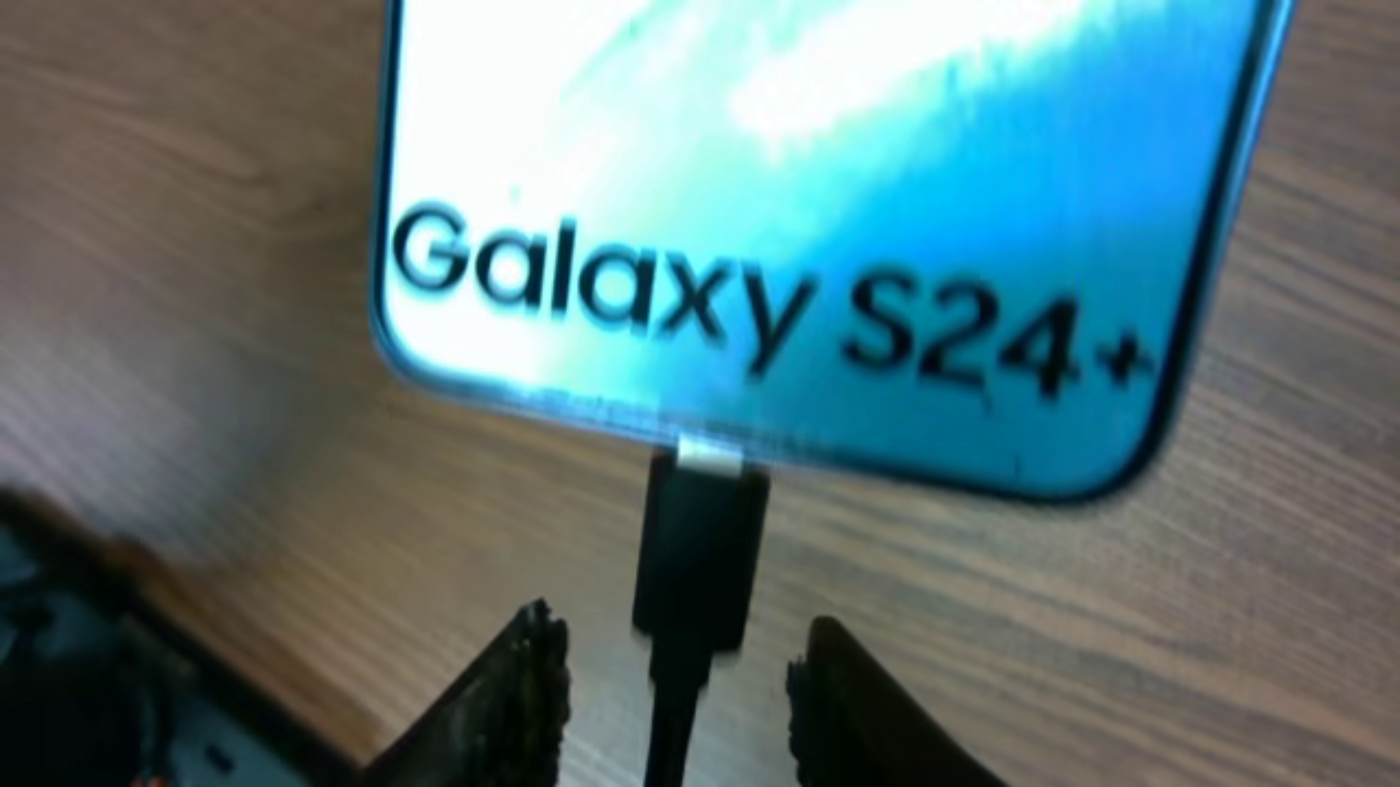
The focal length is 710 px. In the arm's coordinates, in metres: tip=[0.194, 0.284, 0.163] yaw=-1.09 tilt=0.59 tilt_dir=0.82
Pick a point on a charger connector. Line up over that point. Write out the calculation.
Charger connector: pixel (701, 536)
Where the gripper would land: (692, 650)
Error right in the picture ≈ 0.006 m
Error up in the picture ≈ 0.017 m
Picture right, in the arm's axes = (cos(yaw), sin(yaw)) = (cos(-1.09), sin(-1.09)) = (0.462, -0.887)
Picture up, in the arm's axes = (-sin(yaw), cos(yaw)) = (0.887, 0.462)
Move = error right × picture right + error up × picture up = 0.006 × (0.462, -0.887) + 0.017 × (0.887, 0.462) = (0.018, 0.003) m
New position = tip + move = (0.194, 0.284) + (0.018, 0.003) = (0.212, 0.287) m
Distance to move = √(0.018² + 0.003²) = 0.018 m
Lined up to begin with (within 0.02 m)? 0.018 < 0.02, so yes
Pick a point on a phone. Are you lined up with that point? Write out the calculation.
Phone: pixel (810, 151)
Where the gripper would land: (692, 650)
Error right in the picture ≈ 0.018 m
Error up in the picture ≈ 0.050 m
Picture right, in the arm's axes = (cos(yaw), sin(yaw)) = (cos(-1.09), sin(-1.09)) = (0.462, -0.887)
Picture up, in the arm's axes = (-sin(yaw), cos(yaw)) = (0.887, 0.462)
Move = error right × picture right + error up × picture up = 0.018 × (0.462, -0.887) + 0.050 × (0.887, 0.462) = (0.053, 0.007) m
New position = tip + move = (0.194, 0.284) + (0.053, 0.007) = (0.247, 0.291) m
Distance to move = √(0.053² + 0.007²) = 0.053 m
Lined up (within 0.02 m)? 0.053 ≥ 0.02, so no
